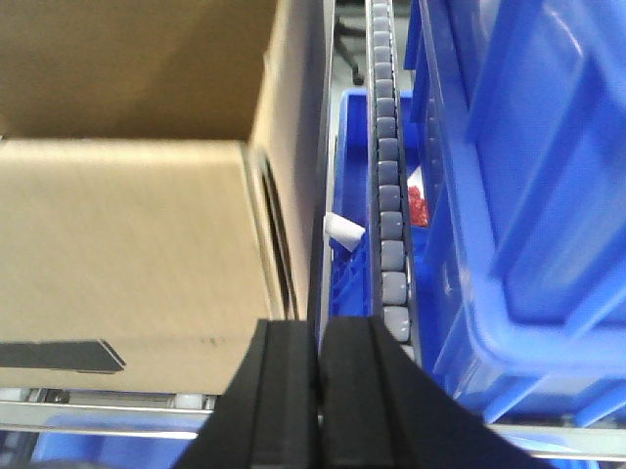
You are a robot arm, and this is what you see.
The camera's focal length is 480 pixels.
point (608, 323) vs point (596, 102) farther ... point (608, 323)
closer: point (112, 317) or point (184, 66) ... point (112, 317)
point (66, 247) distance from viewpoint ... 199 millimetres
camera range to point (428, 261) ... 426 millimetres
